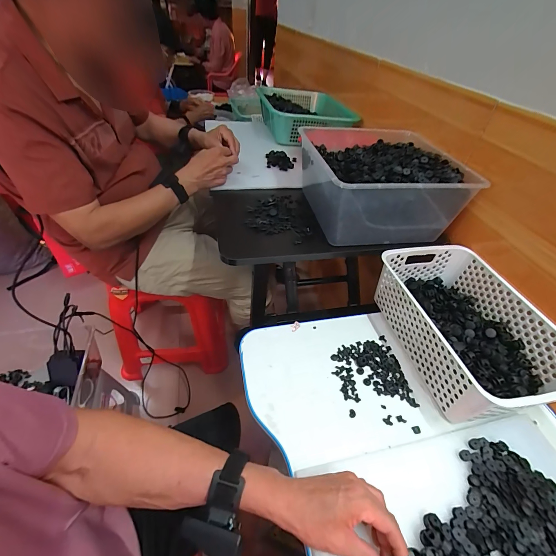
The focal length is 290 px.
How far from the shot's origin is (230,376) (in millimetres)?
1170

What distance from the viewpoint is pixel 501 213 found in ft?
1.904

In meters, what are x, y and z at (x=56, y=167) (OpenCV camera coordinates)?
(-0.425, -0.212, 0.557)

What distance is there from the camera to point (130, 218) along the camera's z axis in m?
0.634

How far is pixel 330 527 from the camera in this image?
294mm

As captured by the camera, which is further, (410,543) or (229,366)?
(229,366)

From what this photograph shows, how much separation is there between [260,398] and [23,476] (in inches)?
11.03

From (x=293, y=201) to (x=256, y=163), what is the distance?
215 millimetres

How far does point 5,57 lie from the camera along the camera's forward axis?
0.503 metres

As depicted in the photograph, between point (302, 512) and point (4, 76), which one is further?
point (4, 76)

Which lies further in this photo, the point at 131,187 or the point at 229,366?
the point at 229,366

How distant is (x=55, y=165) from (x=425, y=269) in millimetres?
771

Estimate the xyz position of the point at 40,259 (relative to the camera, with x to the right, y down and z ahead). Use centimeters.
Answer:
(-131.1, -10.3, 160.4)

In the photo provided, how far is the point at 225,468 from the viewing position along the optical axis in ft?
1.074

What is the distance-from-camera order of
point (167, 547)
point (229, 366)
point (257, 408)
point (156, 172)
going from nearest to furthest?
point (257, 408)
point (167, 547)
point (156, 172)
point (229, 366)

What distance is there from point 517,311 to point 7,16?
3.457 feet

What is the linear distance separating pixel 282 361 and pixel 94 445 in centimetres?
28.5

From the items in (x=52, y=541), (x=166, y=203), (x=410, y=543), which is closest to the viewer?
(x=52, y=541)

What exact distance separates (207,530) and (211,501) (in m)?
0.026

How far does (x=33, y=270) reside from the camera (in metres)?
1.592

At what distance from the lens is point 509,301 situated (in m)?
0.522

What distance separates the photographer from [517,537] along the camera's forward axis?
33.9 cm

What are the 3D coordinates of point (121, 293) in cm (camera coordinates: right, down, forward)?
(-48.0, 4.7, 89.1)
